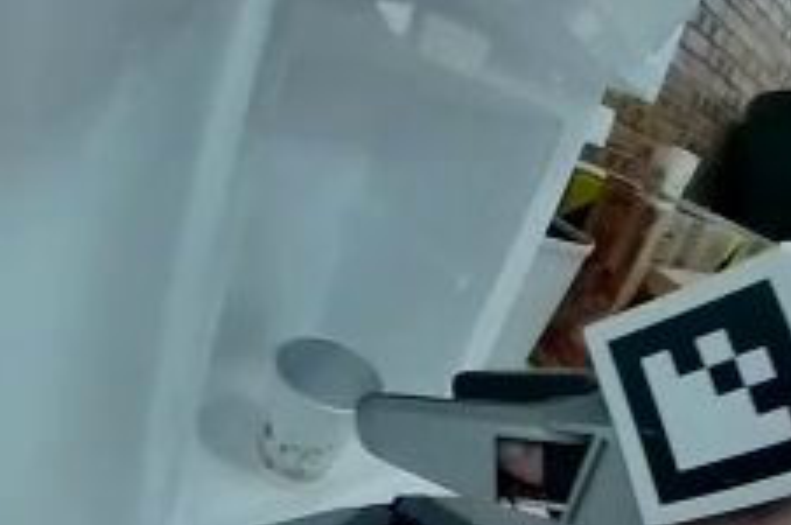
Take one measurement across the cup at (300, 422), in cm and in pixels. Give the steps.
True size ≈ 9.1 cm
Opposite edges: (277, 470), (340, 344)
Apparent size = √((340 − 277)² + (470 − 344)²) = 141 px
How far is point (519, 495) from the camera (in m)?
0.19
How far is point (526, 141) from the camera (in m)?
0.35
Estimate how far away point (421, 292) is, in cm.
41.7
